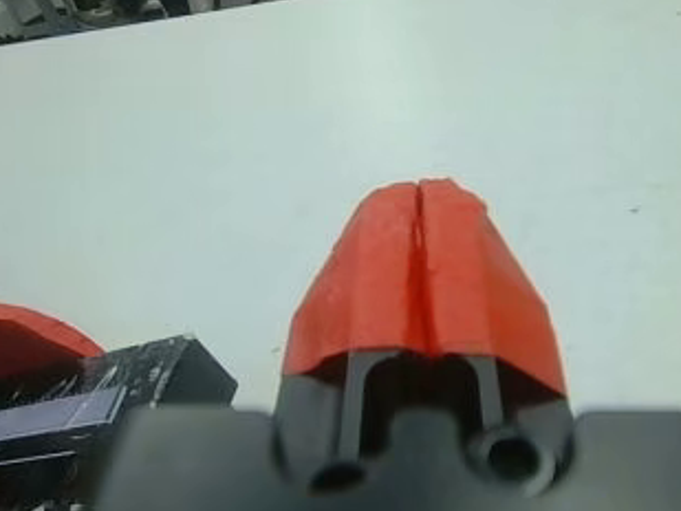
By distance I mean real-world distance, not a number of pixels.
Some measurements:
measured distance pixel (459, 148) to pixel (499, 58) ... 0.102 m.
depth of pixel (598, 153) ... 0.271 m.
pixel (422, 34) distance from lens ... 0.446 m.
